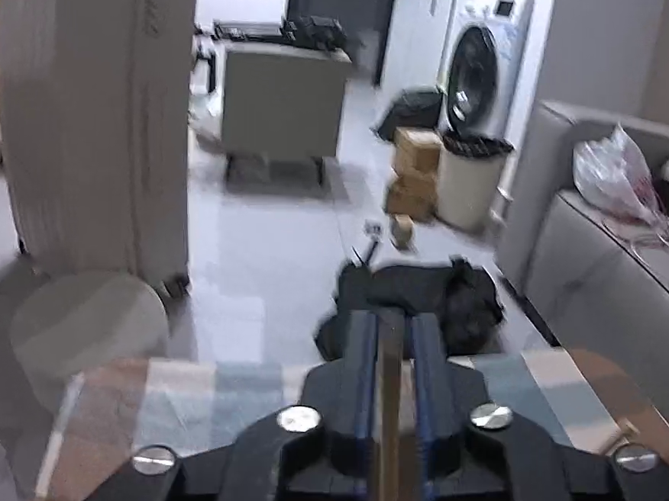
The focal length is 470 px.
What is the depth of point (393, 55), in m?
3.281
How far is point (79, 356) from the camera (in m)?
0.553
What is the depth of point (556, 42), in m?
1.492
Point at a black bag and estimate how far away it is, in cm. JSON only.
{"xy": [418, 107], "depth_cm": 222.8}
